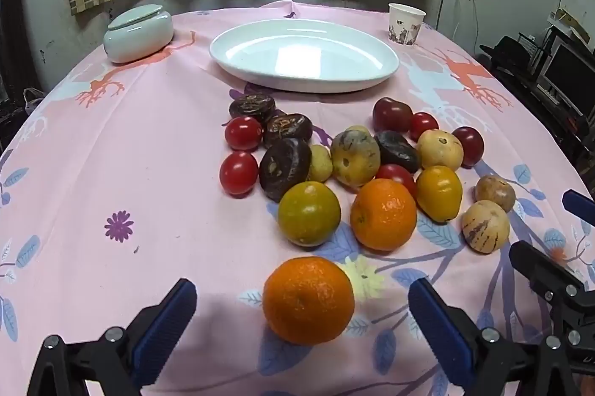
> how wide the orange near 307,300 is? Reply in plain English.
The real width of the orange near 307,300 is roughly 4.4 cm.
